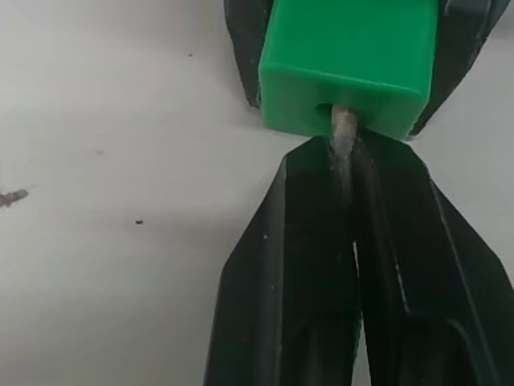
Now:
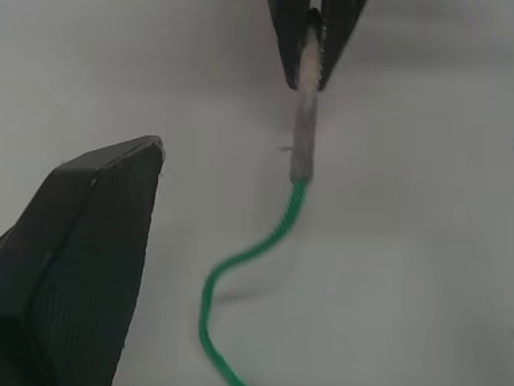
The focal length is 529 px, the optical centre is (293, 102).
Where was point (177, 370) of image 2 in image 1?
out of view
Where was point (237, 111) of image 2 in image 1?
[239, 114]
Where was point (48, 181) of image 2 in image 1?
on the gripper
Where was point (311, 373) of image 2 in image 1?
out of view
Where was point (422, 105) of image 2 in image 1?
[494, 112]
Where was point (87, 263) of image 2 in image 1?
on the gripper
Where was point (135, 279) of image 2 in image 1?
on the gripper
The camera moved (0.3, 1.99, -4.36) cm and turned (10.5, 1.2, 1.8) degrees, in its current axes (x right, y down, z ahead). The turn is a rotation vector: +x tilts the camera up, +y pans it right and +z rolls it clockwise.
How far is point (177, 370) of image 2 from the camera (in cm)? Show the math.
In image 1: out of view, so can't triangulate
Depth by eye ≈ 10.9 cm
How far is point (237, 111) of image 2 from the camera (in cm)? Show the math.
In image 1: (239, 114)
Lens distortion: small
With the camera's turn undone = (239, 114) rotated by (-10.5, -1.2, -1.8) degrees = (228, 215)
Shift in y = 215 − 111 = 104 px
Pixels from centre = 215 − 102 = 113 px
Depth = (focal length × move down − pixels from centre × move ahead) ÷ shift = (529 × 1.99 − 113 × (-4.36)) ÷ 104 = (1052.71 − (-492.68)) ÷ 104 = 1545.39 ÷ 104 = 14.9 cm
